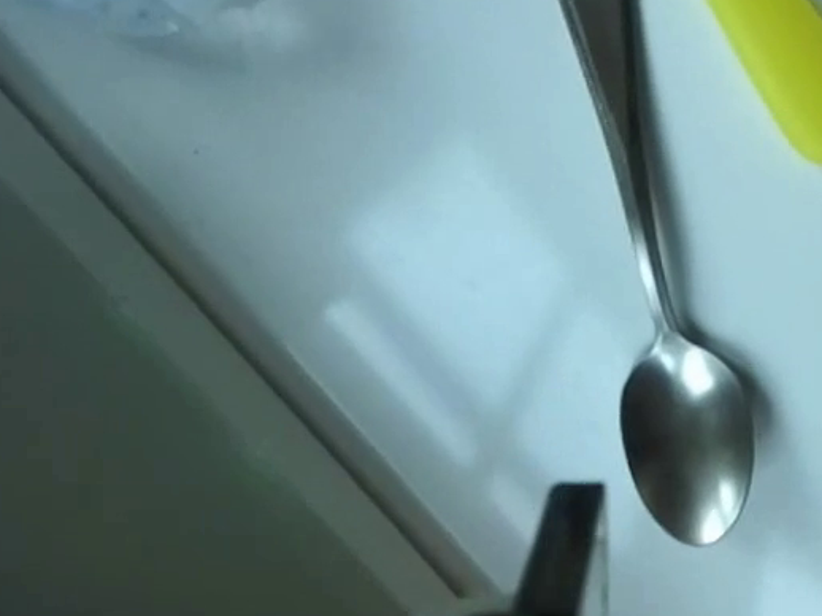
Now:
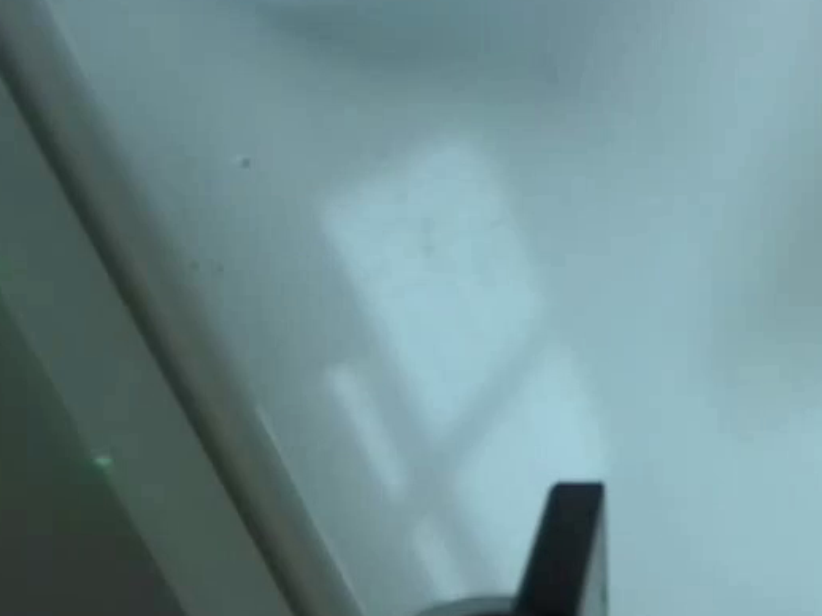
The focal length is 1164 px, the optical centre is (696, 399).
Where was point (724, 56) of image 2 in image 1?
[435, 7]
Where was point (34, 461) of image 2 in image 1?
[126, 356]
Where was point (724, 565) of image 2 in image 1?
[552, 322]
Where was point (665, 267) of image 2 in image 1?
[449, 142]
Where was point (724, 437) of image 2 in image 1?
[521, 238]
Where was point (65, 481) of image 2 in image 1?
[148, 366]
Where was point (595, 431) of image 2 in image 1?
[447, 257]
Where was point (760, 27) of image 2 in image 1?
out of view
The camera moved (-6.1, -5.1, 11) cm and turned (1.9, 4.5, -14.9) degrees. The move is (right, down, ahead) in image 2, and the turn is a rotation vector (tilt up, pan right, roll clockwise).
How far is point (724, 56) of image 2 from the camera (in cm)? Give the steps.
In image 1: (435, 7)
Lens distortion: small
Corrected for the turn = (435, 7) rotated by (-1.9, -4.5, 14.9) degrees = (448, -23)
Shift in x = 448 − 724 = -276 px
Pixels from centre = 448 − 696 = -248 px
Depth = (focal length × move right − pixels from centre × move ahead) ÷ shift = (1164 × (-6.1) − (-248) × 11) ÷ (-276) = (-7100.4 − (-2728)) ÷ (-276) = -4372.4 ÷ (-276) = 15.8 cm
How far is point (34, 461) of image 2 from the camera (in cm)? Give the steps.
In image 1: (126, 356)
Lens distortion: small
Corrected for the turn = (126, 356) rotated by (-1.9, -4.5, 14.9) degrees = (38, 230)
Shift in y = 230 − 461 = -231 px
Pixels from centre = 230 − 399 = -169 px
Depth = (focal length × move down − pixels from centre × move ahead) ÷ shift = (1164 × (-5.1) − (-169) × 11) ÷ (-231) = (-5936.4 − (-1859)) ÷ (-231) = -4077.4 ÷ (-231) = 17.7 cm
